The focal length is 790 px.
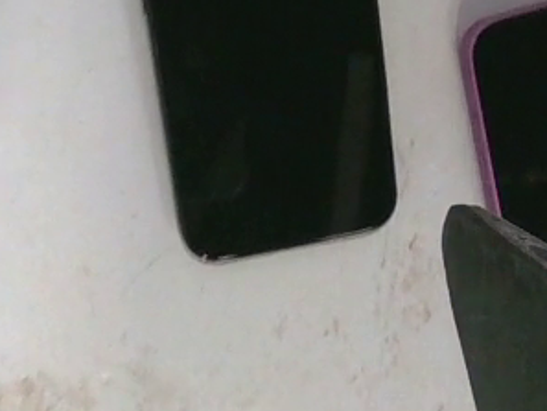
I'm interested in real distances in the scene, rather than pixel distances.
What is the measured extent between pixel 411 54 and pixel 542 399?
0.166 meters

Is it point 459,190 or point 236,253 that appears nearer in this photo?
point 236,253

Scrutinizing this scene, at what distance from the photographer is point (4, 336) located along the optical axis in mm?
244

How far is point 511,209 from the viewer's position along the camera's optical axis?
271mm

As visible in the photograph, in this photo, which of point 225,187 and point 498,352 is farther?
point 225,187

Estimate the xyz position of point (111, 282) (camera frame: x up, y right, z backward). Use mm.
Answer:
(-24, -51, -249)

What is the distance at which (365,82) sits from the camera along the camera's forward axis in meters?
0.249

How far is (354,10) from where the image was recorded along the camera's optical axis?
24.4cm

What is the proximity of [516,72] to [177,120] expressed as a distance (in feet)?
0.366

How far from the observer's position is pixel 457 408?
0.953 feet

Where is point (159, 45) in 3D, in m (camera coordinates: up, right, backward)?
(0.048, -0.034, -0.230)

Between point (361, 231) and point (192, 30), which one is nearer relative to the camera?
point (192, 30)

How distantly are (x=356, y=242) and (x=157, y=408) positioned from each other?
84 millimetres

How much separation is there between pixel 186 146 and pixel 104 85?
0.102ft

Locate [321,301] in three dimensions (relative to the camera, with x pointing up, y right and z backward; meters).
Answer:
(-0.031, 0.015, -0.268)

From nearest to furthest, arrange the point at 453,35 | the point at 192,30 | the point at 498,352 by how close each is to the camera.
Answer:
the point at 498,352 → the point at 192,30 → the point at 453,35

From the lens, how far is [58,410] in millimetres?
254

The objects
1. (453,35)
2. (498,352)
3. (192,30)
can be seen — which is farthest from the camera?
(453,35)

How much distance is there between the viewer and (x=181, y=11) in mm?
230

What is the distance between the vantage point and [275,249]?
0.835ft

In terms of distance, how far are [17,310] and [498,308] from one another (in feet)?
0.539

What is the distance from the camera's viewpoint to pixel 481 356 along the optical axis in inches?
5.30

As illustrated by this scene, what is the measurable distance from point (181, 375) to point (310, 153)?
8.3 cm
